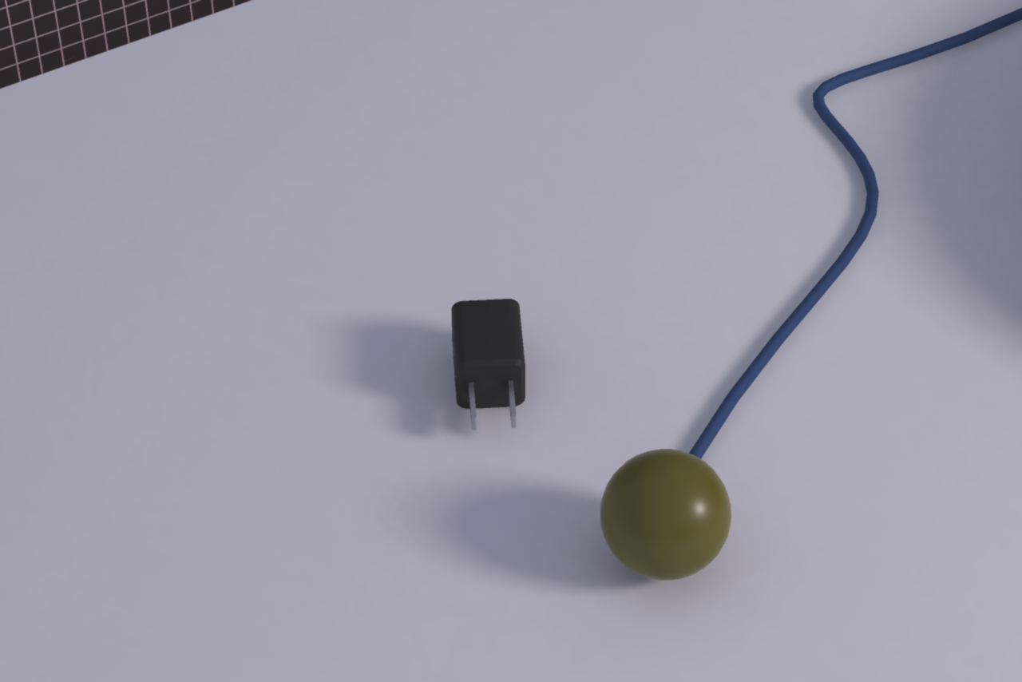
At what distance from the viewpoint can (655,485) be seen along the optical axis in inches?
29.41

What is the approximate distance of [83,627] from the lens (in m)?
0.759

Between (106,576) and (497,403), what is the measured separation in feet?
0.454

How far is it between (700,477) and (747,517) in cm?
4.5

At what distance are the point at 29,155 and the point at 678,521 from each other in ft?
0.990

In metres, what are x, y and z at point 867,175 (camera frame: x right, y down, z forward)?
(0.127, -0.059, 0.894)

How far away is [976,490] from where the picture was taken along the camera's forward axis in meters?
0.797

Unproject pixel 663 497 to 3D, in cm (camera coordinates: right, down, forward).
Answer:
(4.5, 4.6, 74.5)

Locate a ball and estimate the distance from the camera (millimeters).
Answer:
[665, 514], 744 millimeters

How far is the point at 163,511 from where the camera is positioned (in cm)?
79.1

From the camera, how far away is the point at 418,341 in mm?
843

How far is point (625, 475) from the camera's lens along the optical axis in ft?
2.476

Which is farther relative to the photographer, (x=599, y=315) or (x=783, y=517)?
(x=599, y=315)

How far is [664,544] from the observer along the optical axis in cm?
74.6

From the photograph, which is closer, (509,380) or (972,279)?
(509,380)

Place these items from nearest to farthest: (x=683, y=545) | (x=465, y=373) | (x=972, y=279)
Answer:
(x=683, y=545) → (x=465, y=373) → (x=972, y=279)

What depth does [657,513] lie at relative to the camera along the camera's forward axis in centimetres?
74.4
